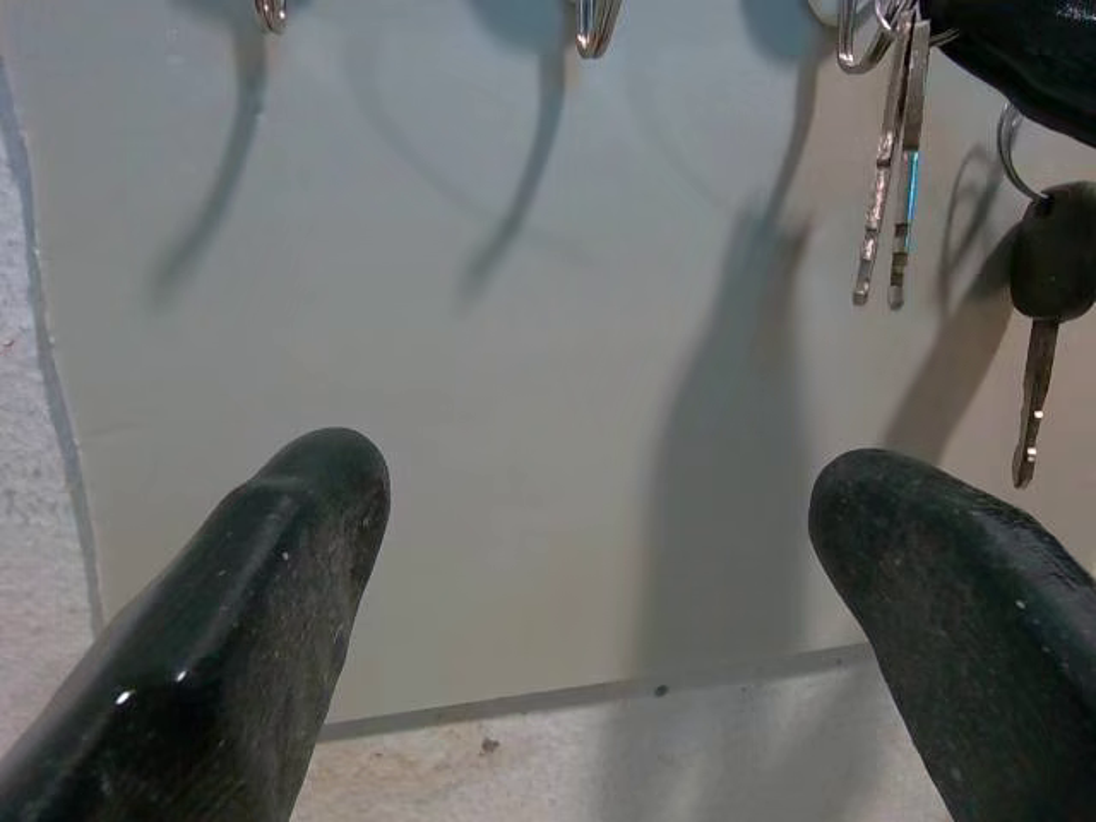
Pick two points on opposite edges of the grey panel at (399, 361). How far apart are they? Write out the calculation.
Real span ≈ 24.1 cm
Edge pixels: (57, 361), (1021, 361)
Span in pixels = 1021 - 57 = 964 px
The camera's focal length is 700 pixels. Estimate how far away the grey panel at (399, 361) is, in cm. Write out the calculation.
Distance from the camera = focal length · real span / span in pixels = 700 · 24.1 / 964 = 17.5 cm
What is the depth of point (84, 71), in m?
0.13
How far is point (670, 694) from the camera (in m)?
0.21
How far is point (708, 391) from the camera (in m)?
0.18
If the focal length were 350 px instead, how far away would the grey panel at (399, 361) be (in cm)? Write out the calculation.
Distance from the camera = focal length · real span / span in pixels = 350 · 24.1 / 964 = 8.8 cm
